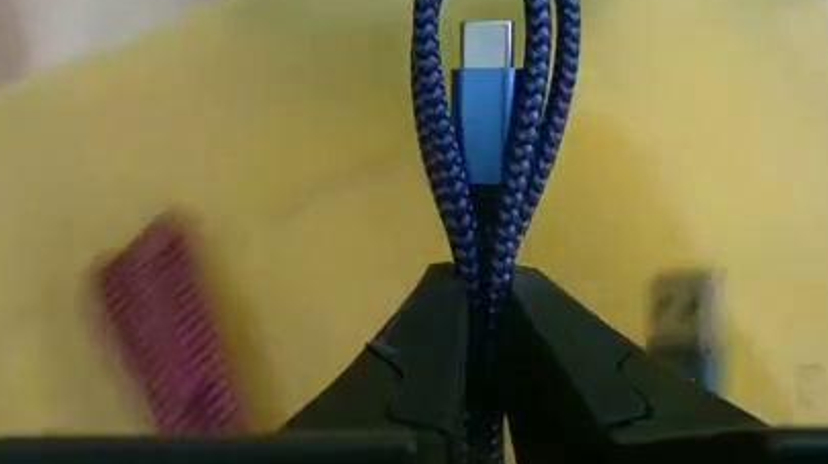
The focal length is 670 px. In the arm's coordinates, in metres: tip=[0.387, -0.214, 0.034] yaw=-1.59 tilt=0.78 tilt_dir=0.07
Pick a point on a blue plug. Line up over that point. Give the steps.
Blue plug: at (485, 240)
Going straight down, the gripper lands at: (491, 349)
Gap right in the picture ≈ 0.000 m
Gap up in the picture ≈ 0.006 m
Picture right, in the arm's axes = (cos(yaw), sin(yaw)) = (cos(-1.59), sin(-1.59)) = (-0.019, -1.000)
Picture up, in the arm's axes = (-sin(yaw), cos(yaw)) = (1.000, -0.019)
Move = gap right · picture right + gap up · picture up = 0.000 · (-0.019, -1.000) + 0.006 · (1.000, -0.019) = (0.006, 0.000) m
New position = tip + move = (0.387, -0.214) + (0.006, 0.000) = (0.393, -0.214) m
Length of the move = √(0.006² + 0.000²) = 0.006 m
Lined up already (within 0.02 m)? 0.006 < 0.02, so yes
